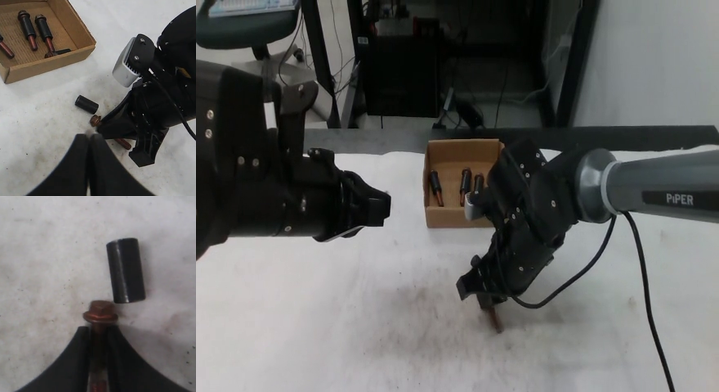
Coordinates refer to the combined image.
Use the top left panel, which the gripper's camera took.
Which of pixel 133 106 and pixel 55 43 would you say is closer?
pixel 133 106

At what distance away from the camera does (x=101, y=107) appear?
372 mm

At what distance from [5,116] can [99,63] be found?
0.635 feet

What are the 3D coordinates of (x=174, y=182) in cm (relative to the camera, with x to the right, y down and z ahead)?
(11.8, 13.0, 37.1)

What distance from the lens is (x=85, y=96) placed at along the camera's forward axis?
1.211 ft

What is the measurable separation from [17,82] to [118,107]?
0.149m

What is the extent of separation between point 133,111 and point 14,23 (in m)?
0.245

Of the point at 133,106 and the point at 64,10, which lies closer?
the point at 133,106

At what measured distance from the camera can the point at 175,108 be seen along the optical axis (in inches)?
10.05

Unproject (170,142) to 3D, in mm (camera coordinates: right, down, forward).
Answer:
(123, 75, 404)

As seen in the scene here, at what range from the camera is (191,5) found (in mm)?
678

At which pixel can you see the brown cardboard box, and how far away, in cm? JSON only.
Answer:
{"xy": [51, 62], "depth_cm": 32.9}

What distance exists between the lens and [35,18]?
380mm

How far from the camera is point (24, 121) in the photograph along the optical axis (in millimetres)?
306

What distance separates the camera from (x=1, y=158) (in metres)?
0.273

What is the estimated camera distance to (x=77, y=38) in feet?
1.324

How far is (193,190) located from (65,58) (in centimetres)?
28.8
